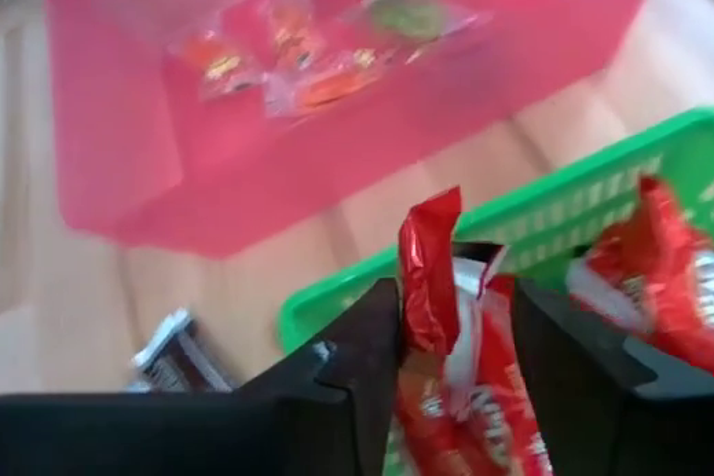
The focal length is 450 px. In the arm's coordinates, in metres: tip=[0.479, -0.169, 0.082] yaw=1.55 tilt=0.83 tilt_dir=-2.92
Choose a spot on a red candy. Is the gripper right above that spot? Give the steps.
Red candy: at (429, 278)
Going straight down, the gripper lands at: (467, 301)
Gap right in the image: about -0.006 m
Gap up in the image: about 0.003 m
Image right, in the arm's axes = (cos(yaw), sin(yaw)) = (cos(1.55), sin(1.55)) = (0.021, 1.000)
Image up, in the arm's axes = (-sin(yaw), cos(yaw)) = (-1.000, 0.021)
Move = gap right * image right + gap up * image up = -0.006 * (0.021, 1.000) + 0.003 * (-1.000, 0.021) = (-0.003, -0.006) m
Target = tip + move = (0.479, -0.169) + (-0.003, -0.006) = (0.476, -0.175) m
Length of the move = sqrt((-0.003)^2 + (-0.006)^2) = 0.007 m
Lined up (within 0.02 m)? 0.007 < 0.02, so yes
